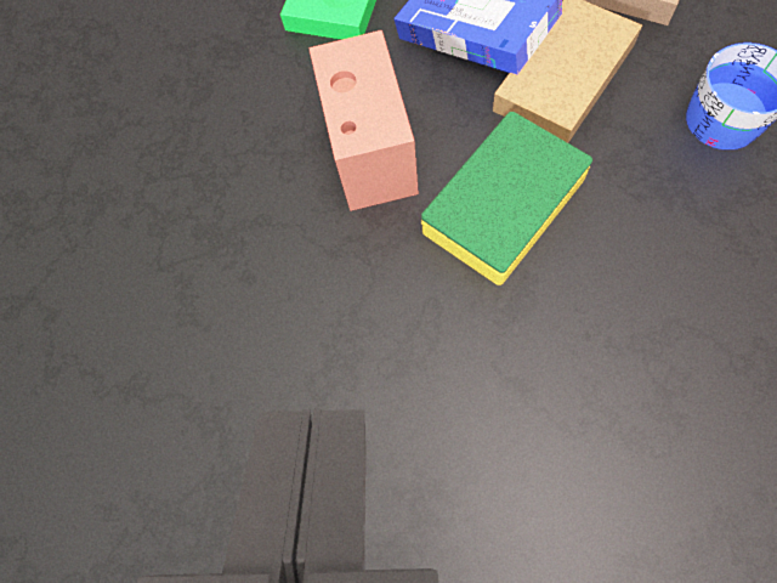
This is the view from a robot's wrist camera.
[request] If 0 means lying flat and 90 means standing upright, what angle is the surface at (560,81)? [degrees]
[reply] 0
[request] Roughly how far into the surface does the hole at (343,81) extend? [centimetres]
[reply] 0.6
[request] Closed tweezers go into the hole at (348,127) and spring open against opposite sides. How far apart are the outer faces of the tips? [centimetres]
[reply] 1.0
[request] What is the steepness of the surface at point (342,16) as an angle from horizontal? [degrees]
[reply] 1
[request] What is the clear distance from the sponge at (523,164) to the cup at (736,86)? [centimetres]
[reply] 7.9
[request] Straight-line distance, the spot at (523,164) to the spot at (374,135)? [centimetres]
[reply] 9.8
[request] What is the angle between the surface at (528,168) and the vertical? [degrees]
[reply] 90
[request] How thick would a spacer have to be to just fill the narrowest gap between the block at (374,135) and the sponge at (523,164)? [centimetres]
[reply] 2.0
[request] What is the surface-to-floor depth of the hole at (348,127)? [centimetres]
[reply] 1.0
